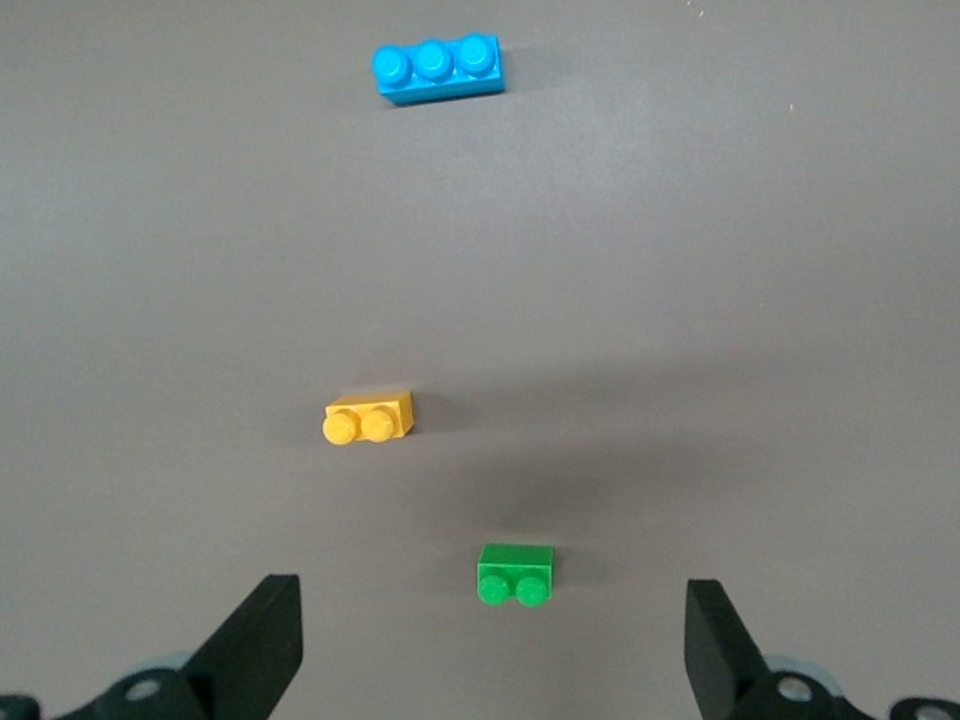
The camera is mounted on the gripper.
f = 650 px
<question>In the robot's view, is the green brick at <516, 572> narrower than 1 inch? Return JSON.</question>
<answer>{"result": false}</answer>
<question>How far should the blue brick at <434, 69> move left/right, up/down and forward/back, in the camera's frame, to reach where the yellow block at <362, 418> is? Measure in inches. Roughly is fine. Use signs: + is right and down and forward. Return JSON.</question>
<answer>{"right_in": -3, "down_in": 10, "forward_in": 2}</answer>
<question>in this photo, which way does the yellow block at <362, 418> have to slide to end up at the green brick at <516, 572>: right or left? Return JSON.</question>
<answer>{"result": "right"}</answer>
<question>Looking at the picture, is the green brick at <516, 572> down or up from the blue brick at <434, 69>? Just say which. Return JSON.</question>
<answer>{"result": "down"}</answer>
